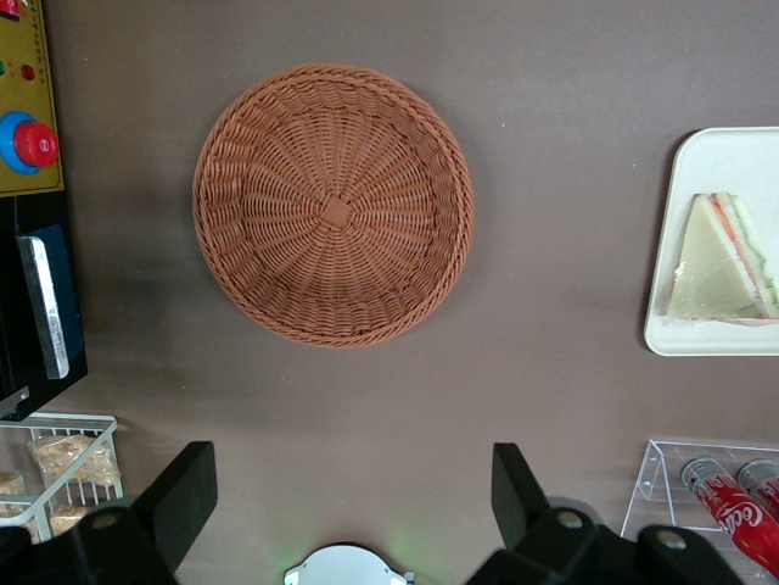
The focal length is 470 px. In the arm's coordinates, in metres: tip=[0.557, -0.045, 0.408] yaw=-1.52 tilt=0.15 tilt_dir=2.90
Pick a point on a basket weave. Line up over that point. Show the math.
Basket weave: pixel (334, 195)
Where the gripper would land: (395, 238)
Gap right in the image ≈ -0.067 m
Gap up in the image ≈ 0.047 m
Image right, in the arm's axes = (cos(yaw), sin(yaw)) = (cos(-1.52), sin(-1.52)) = (0.051, -0.999)
Image up, in the arm's axes = (-sin(yaw), cos(yaw)) = (0.999, 0.051)
Move = gap right * image right + gap up * image up = -0.067 * (0.051, -0.999) + 0.047 * (0.999, 0.051) = (0.044, 0.069) m
Goal = tip + move = (0.557, -0.045) + (0.044, 0.069) = (0.601, 0.024) m
Length of the move = sqrt(0.044^2 + 0.069^2) = 0.082 m
Lined up before moving (within 0.02 m)? 0.082 >= 0.02, so no
